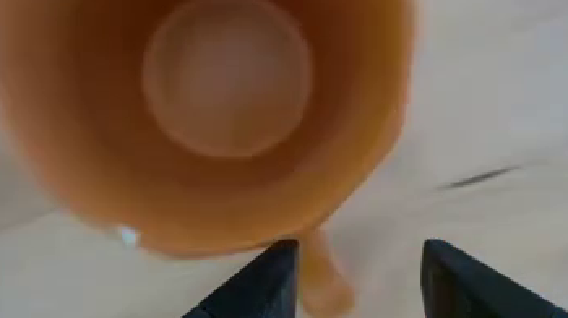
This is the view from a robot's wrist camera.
### Specify the displacement of the fingertips to the orange-red mug at (193, 42), resolved along the gripper's left-right, up-down and forward-back axes.
left by 2.1 in / up by 1.3 in / forward by 3.9 in

### How far vertically does the handle at (323, 286) sit from the gripper's forward line, in the gripper's own frame?
down by 2.4 in

### Question for the scene: gripper goes 2.6 in ahead in its facing direction — is the handle at (323, 286) still beyond it? Reply YES or NO.
YES

